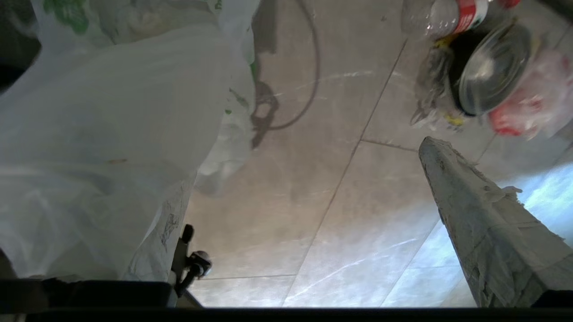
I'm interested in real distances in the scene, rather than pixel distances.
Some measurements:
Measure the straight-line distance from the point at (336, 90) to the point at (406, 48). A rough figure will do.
14 cm
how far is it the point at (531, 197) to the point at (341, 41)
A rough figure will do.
98 cm
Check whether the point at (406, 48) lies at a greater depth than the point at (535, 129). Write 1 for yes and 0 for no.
0
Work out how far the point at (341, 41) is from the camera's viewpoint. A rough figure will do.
49 cm
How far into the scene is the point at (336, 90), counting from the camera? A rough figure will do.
54 cm
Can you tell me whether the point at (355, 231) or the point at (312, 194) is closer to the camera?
The point at (312, 194)
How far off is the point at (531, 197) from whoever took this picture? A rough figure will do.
100 cm
